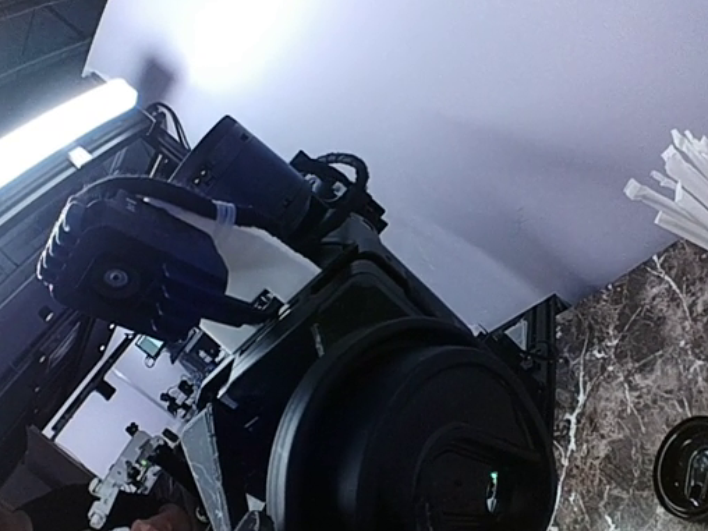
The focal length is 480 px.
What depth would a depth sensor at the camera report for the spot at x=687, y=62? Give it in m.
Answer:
0.493 m.
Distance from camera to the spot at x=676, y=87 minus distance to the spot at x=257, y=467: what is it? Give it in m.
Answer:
0.364 m.
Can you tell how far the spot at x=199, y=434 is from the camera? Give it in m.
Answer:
0.156 m.
